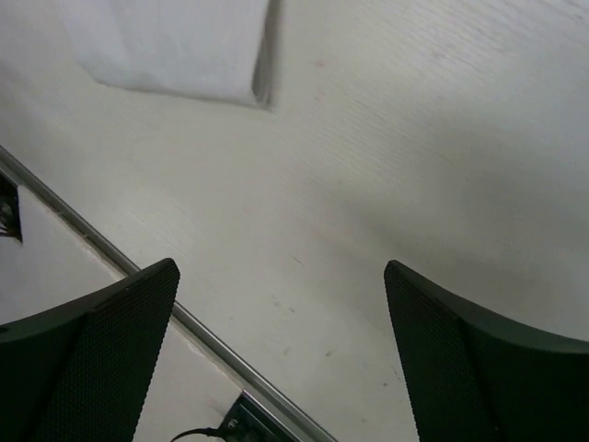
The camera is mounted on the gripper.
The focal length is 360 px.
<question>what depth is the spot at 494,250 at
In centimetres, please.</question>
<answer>22.0 centimetres</answer>
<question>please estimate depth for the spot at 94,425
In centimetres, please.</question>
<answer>8.9 centimetres</answer>
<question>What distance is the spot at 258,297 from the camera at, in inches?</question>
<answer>13.4 inches</answer>
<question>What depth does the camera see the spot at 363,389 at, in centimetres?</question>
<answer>31.8 centimetres</answer>
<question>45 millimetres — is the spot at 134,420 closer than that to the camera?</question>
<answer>nope</answer>
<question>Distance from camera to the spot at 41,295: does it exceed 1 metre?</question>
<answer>nope</answer>
